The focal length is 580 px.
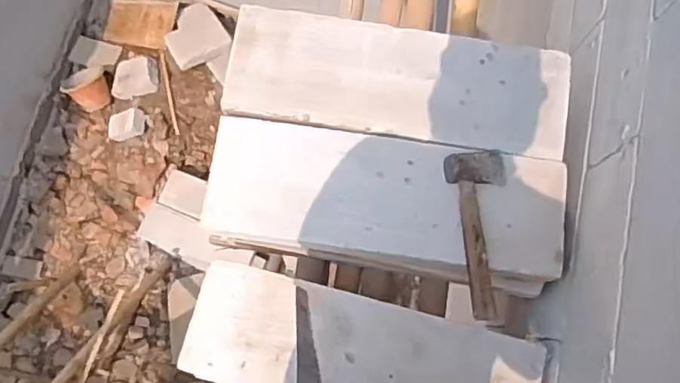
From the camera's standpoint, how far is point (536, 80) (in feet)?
3.389

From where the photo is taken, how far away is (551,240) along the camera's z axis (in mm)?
965

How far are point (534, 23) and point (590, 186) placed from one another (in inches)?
39.47

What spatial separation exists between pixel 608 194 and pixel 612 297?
0.177 meters

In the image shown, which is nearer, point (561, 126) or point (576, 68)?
point (561, 126)

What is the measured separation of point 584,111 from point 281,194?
1.956ft

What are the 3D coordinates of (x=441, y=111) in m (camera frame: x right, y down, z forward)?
(0.179, -0.140, 1.020)

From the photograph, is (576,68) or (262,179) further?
(576,68)

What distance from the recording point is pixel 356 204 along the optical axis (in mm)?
971

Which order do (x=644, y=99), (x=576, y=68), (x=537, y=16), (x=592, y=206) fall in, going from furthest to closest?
1. (x=537, y=16)
2. (x=576, y=68)
3. (x=592, y=206)
4. (x=644, y=99)

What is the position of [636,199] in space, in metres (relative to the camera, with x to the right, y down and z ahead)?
(0.411, 0.011, 0.801)

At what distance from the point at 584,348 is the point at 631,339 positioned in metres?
0.134

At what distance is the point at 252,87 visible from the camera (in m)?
1.005

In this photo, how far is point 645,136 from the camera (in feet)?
2.678

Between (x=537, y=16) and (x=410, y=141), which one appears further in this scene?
(x=537, y=16)

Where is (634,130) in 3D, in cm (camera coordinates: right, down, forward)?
(43.7, -9.1, 85.8)

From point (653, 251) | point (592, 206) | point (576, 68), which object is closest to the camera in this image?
point (653, 251)

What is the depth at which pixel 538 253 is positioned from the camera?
960 mm

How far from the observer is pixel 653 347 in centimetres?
66.5

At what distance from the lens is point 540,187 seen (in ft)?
3.284

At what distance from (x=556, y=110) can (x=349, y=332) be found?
1.756 feet

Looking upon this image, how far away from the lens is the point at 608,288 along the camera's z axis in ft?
2.710

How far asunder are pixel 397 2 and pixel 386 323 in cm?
76.8
